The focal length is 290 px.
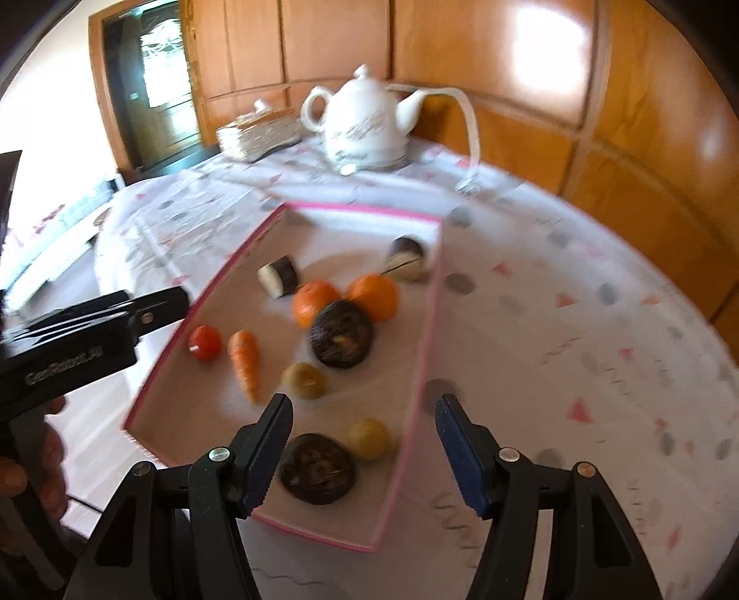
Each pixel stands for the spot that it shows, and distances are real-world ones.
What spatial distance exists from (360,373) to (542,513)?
17.0 cm

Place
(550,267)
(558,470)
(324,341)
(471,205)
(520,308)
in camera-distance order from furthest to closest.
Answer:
(471,205) → (550,267) → (520,308) → (324,341) → (558,470)

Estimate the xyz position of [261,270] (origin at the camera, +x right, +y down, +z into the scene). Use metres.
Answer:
(-0.090, -0.046, 0.238)

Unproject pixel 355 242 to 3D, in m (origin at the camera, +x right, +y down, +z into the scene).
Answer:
(-0.008, -0.086, 0.296)

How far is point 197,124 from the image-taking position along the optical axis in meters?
1.86

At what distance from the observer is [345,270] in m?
0.27

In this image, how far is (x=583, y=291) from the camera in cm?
26.2

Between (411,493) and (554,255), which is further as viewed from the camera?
(554,255)

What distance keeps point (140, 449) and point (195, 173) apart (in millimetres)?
612

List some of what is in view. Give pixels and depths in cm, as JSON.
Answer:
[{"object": "yellowish fruit", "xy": [368, 439], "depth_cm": 15.0}]

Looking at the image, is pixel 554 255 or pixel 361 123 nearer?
pixel 554 255

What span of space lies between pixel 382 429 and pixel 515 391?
0.369ft

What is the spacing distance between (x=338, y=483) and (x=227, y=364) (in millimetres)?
127

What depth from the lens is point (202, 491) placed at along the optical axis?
0.06 metres

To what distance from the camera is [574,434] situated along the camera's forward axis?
0.546 ft

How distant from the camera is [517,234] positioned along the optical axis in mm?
299

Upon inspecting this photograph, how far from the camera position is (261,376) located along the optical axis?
0.20 metres

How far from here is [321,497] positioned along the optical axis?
129 mm
